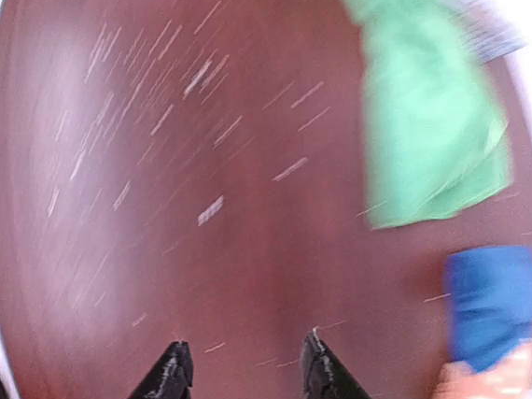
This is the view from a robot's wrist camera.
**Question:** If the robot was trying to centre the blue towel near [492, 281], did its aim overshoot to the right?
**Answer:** no

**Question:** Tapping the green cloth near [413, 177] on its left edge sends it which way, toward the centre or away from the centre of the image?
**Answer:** away from the centre

